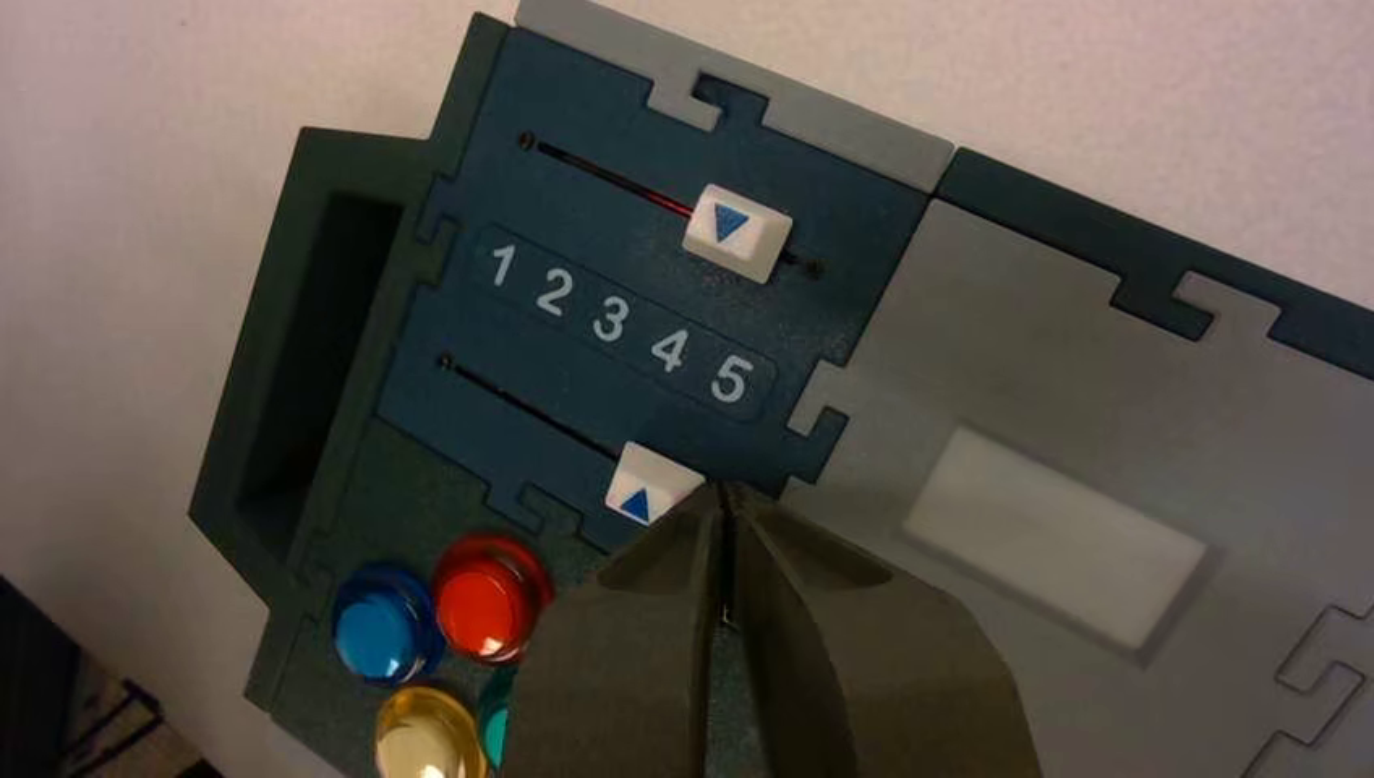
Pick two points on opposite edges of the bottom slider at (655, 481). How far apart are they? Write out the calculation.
Real span ~ 1.5 cm
Endpoints: (637, 520), (667, 459)
Span in the image = sqrt((667 - 637)**2 + (520 - 459)**2) = 68 px
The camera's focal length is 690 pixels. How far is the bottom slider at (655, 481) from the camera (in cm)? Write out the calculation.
Depth = focal length * real span / span in the image = 690 * 1.5 / 68 = 15.2 cm
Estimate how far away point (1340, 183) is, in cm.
18.5
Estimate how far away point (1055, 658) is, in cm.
13.7
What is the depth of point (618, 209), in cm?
15.2
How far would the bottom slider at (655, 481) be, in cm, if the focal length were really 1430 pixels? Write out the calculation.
Depth = focal length * real span / span in the image = 1430 * 1.5 / 68 = 31.5 cm
